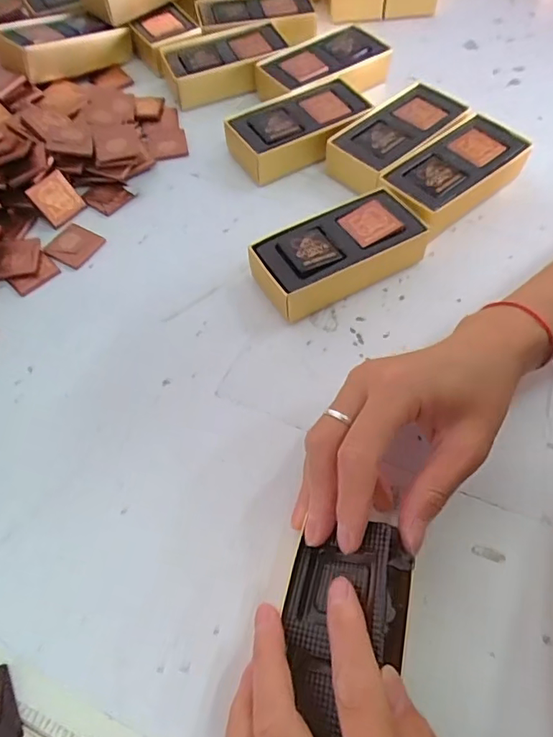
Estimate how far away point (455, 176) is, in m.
0.38
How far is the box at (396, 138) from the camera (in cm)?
42.1
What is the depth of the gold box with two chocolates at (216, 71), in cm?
48.2
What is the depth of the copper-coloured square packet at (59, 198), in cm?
40.2
